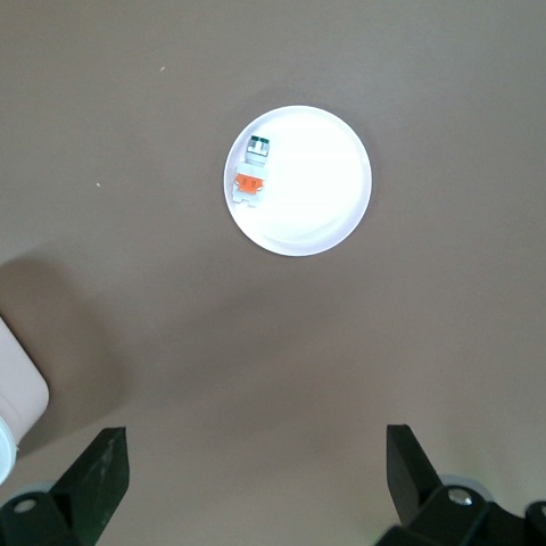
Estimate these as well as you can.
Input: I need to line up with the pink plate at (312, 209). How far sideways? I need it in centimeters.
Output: 4.9 right
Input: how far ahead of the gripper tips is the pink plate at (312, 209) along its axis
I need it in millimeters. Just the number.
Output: 416
